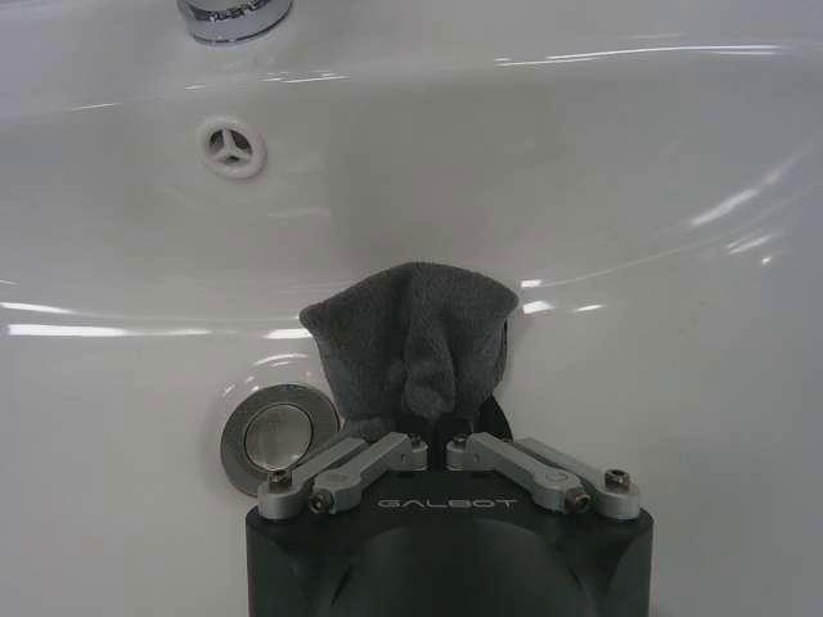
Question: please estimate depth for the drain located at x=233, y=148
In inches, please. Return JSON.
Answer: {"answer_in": 8}

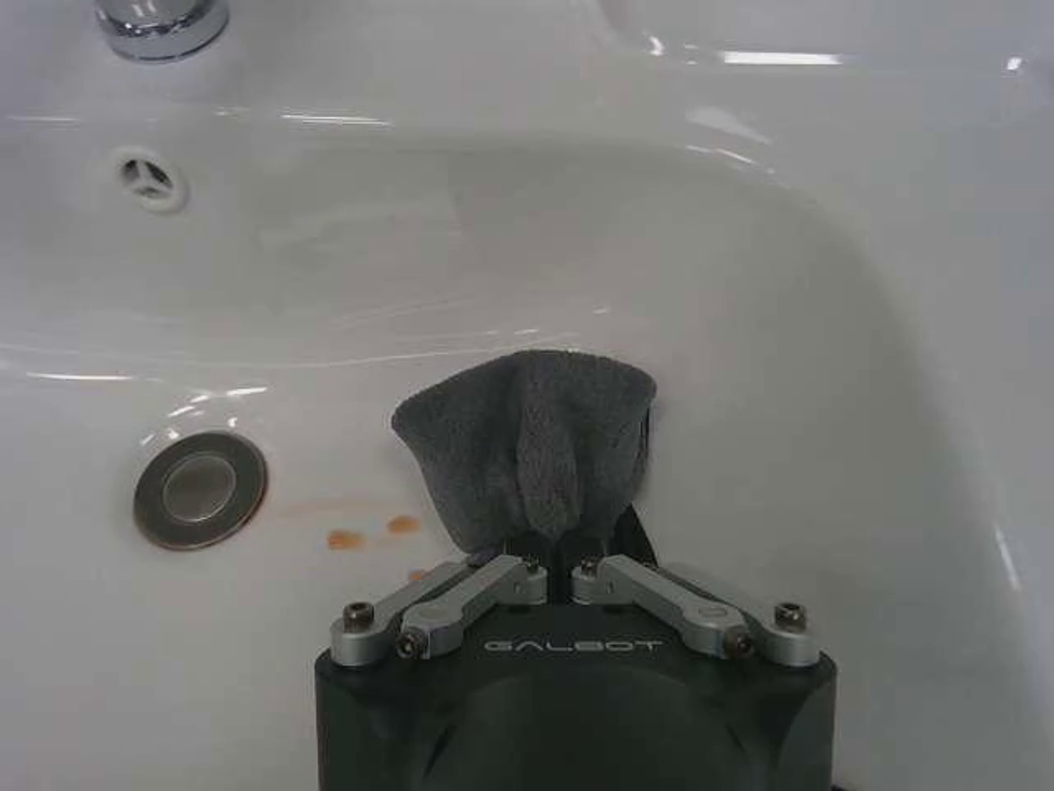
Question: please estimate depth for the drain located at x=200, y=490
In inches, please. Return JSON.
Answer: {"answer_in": 12}

